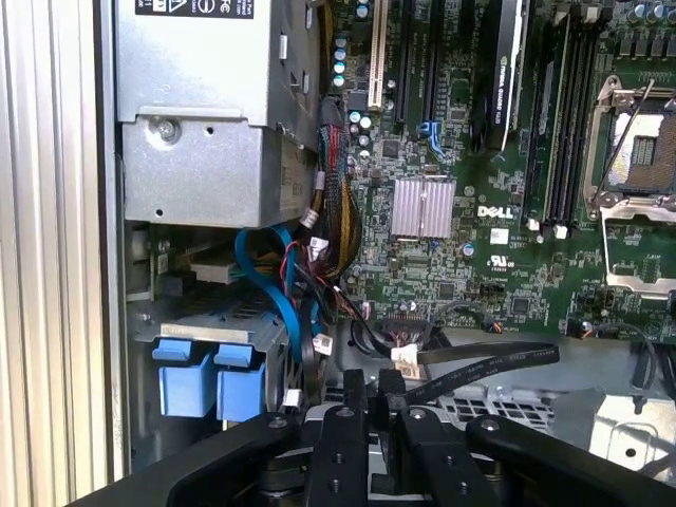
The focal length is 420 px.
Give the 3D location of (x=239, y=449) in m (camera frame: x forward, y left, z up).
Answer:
(0.096, 0.023, -0.044)

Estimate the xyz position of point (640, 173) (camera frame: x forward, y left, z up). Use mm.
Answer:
(297, -217, 61)

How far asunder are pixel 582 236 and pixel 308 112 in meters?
0.219

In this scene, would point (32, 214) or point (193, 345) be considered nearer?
point (193, 345)

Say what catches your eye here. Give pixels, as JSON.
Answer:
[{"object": "flat black disk wire", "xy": [488, 367]}, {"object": "blue wire", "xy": [277, 290]}]

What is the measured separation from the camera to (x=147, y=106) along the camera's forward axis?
0.176 metres

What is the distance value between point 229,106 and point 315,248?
0.131 m

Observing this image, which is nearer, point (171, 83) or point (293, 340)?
point (171, 83)

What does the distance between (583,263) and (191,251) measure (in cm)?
27.9

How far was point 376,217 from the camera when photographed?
12.57 inches

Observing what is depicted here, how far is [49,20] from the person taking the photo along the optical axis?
0.340 meters

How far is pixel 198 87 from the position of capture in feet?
0.570

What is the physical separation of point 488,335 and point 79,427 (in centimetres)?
28.2

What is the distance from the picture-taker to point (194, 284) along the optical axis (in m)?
0.231

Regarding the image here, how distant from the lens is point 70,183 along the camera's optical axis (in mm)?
358

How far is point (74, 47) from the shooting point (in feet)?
1.123

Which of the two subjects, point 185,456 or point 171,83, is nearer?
point 185,456

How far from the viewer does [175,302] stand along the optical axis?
0.241 m
